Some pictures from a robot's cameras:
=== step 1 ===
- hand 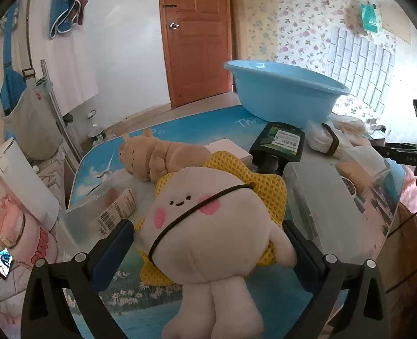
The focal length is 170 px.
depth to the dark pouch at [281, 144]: 19.3 cm
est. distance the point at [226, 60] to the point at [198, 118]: 187.3 cm
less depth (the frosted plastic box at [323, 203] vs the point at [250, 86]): the frosted plastic box at [323, 203]
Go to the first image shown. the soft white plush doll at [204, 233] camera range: 7.7 cm
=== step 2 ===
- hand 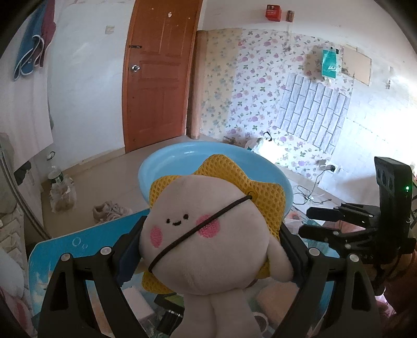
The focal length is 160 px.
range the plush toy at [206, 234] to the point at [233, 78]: 179.8 cm
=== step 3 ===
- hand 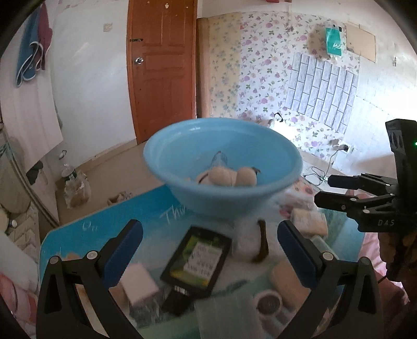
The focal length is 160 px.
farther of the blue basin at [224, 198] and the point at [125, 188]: the point at [125, 188]
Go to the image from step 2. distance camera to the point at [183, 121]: 199.4 cm
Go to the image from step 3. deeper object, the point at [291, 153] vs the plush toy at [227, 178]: the point at [291, 153]
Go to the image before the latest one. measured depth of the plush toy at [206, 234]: 7.1 cm
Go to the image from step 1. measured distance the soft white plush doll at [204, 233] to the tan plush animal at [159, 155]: 10.1 cm
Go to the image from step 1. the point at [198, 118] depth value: 30.6 cm
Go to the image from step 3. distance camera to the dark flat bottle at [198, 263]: 16.3 cm
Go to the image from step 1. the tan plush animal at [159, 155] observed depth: 15.7 cm
